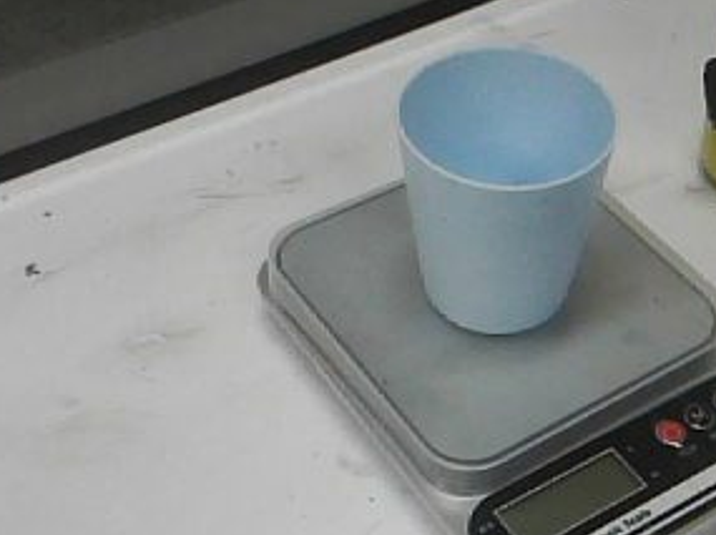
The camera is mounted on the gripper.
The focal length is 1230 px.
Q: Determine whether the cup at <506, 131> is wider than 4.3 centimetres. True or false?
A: true
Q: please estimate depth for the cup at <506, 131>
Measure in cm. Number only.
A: 45.4
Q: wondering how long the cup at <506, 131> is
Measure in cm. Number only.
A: 10.1
